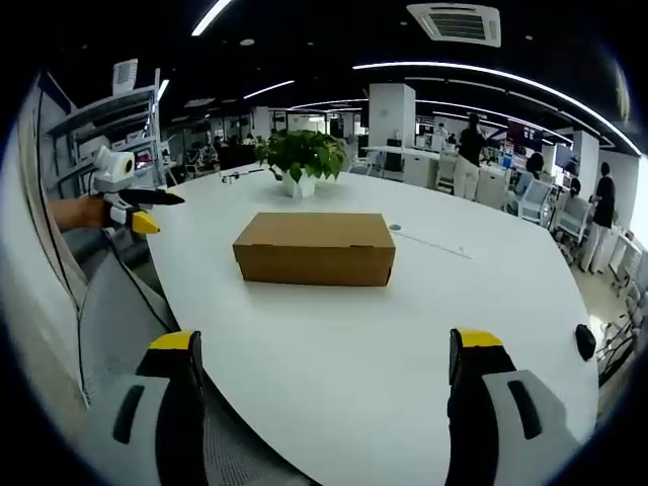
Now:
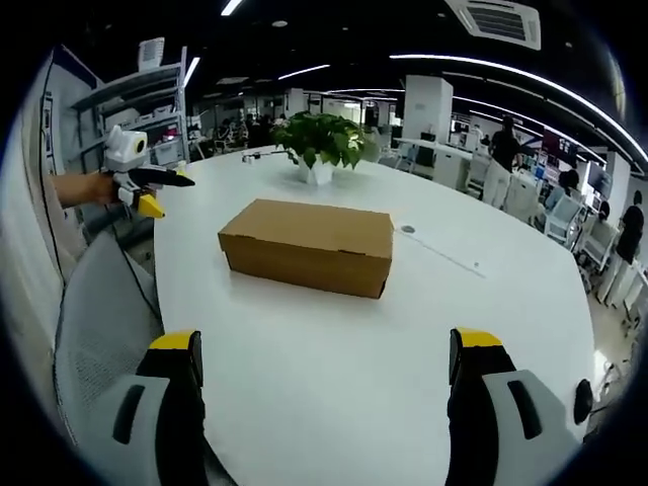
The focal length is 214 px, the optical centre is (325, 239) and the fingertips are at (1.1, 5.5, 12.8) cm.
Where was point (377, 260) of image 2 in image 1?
[383, 251]
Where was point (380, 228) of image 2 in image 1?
[377, 225]
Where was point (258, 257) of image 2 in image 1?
[273, 263]
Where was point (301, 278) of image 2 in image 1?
[310, 278]
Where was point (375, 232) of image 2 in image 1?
[375, 229]
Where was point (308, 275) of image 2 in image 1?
[317, 274]
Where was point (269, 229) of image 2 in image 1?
[282, 236]
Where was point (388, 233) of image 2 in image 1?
[385, 228]
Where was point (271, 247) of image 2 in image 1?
[288, 251]
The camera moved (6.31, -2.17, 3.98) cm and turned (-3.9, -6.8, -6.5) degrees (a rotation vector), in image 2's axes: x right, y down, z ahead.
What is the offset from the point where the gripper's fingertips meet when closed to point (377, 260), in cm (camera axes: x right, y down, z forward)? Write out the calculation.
Match in image 1: (383, 251)
Lens distortion: small
Without the rotation = (383, 251) rotated by (3.9, 6.8, 6.5) degrees = (410, 245)
Shift in x = 410 − 377 = 33 px
Pixels from centre = 410 − 325 = 85 px
Depth = (focal length × move right − pixels from centre × move ahead) ÷ shift = (214 × 6.31 − 85 × 3.98) ÷ 33 = (1350.34 − 338.3) ÷ 33 = 1012.04 ÷ 33 = 30.7 cm
Right of the camera ≈ 7.7 cm
Down from the camera ≈ 3.1 cm
From the fingertips = (right, down, depth) − fingertips = (7.7, 3.1, 30.7) − (1.1, 5.5, 12.8) = (6.6, -2.4, 17.9) cm
If I closed now, would that point be between the fingertips? no
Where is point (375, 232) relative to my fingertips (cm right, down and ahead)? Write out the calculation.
Match in image 1: (375, 229)
Lens distortion: small
Without the rotation = (375, 229) rotated by (3.9, 6.8, 6.5) degrees = (405, 221)
Shift in x = 405 − 375 = 30 px
Pixels from centre = 405 − 325 = 80 px
Depth = (focal length × move right − pixels from centre × move ahead) ÷ shift = (214 × 6.31 − 80 × 3.98) ÷ 30 = (1350.34 − 318.4) ÷ 30 = 1031.94 ÷ 30 = 34.4 cm
Right of the camera ≈ 8.2 cm
Down from the camera ≈ -1.1 cm
From the fingertips = (right, down, depth) − fingertips = (8.2, -1.1, 34.4) − (1.1, 5.5, 12.8) = (7.1, -6.6, 21.6) cm
If I closed now, would that point be between the fingertips? no
